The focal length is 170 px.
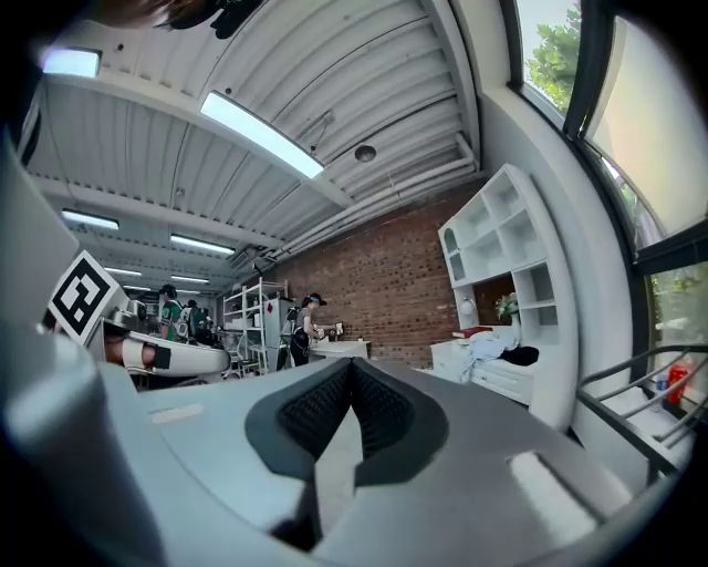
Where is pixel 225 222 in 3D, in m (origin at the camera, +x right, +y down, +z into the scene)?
(-2.187, -0.925, 2.344)

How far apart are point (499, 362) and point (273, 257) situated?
3.760m

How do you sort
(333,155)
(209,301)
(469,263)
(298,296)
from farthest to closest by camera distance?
(209,301) > (298,296) > (333,155) > (469,263)

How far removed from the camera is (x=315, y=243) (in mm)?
2928

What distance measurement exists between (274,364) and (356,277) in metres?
2.068

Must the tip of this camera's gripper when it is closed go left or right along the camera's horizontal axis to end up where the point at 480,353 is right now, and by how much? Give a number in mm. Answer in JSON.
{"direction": "right", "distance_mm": 742}

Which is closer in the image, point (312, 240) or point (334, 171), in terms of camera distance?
point (334, 171)

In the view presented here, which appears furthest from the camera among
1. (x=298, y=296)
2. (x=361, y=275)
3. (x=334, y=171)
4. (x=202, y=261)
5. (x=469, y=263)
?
(x=202, y=261)

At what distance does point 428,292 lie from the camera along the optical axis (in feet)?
6.218

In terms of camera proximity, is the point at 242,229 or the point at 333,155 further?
the point at 242,229

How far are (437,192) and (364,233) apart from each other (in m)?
1.187

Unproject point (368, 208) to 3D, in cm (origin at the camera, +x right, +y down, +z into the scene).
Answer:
(19.8, -91.8, 216.0)

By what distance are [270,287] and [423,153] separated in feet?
11.140

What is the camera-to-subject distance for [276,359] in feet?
8.247

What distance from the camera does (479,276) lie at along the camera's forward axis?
4.066ft

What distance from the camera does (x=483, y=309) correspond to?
4.911ft

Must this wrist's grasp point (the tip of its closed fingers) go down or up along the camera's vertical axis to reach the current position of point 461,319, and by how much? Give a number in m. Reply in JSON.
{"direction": "down", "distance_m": 0.364}

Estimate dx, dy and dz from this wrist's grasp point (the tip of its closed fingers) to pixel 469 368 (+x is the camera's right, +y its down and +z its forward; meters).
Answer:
(0.724, 0.517, 0.736)

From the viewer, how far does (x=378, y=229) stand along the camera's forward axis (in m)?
2.375

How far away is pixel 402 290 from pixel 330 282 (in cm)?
124.0

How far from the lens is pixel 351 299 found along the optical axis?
2.511 meters

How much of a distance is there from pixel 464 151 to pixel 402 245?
1.357 metres

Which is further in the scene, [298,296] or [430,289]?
[298,296]

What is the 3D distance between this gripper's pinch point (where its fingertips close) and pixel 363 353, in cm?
219.0

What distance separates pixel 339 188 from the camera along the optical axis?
217.4cm

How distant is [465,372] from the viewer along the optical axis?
0.863 m

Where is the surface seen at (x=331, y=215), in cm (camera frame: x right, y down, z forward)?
(-39.5, -105.3, 276.0)
